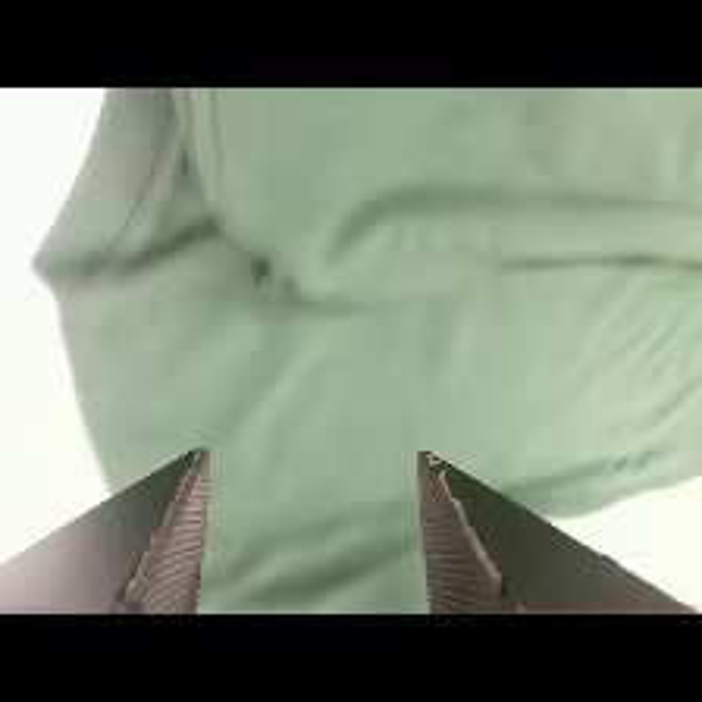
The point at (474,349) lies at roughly 35 centimetres from the camera.
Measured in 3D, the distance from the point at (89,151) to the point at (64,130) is 1 centimetre.
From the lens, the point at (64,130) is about 21 centimetres away.
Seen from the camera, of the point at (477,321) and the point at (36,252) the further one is the point at (477,321).
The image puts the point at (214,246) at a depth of 25 centimetres.
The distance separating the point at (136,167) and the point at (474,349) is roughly 18 centimetres.
